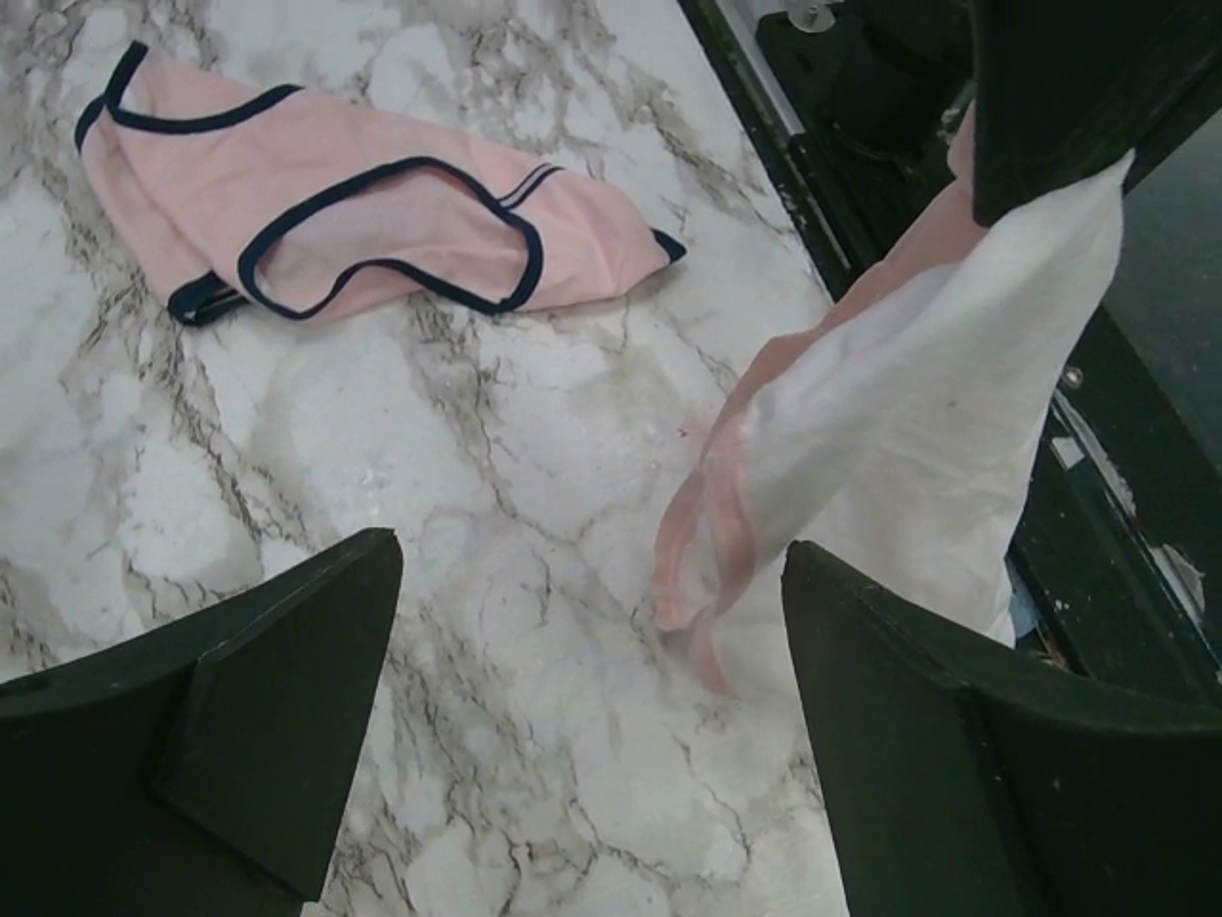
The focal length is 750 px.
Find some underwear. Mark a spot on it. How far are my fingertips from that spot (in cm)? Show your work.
Where the fingertips would meet: at (584, 562), depth ≈ 14.9 cm
Underwear: at (298, 201), depth ≈ 36.9 cm
Forward = object depth - fingertip depth = 36.9 - 14.9 = 22.0 cm
Right of the fingertips ≈ -15.2 cm
Down from the fingertips ≈ -15.1 cm
Straight-line distance = √(forward² + right² + down²) = √(22.0² + (-15.2)² + (-15.1)²) = 30.7 cm
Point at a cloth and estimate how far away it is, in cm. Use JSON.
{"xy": [875, 434], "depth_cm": 12.8}
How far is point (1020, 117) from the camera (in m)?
0.108
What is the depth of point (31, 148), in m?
0.380
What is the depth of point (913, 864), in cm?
8.3
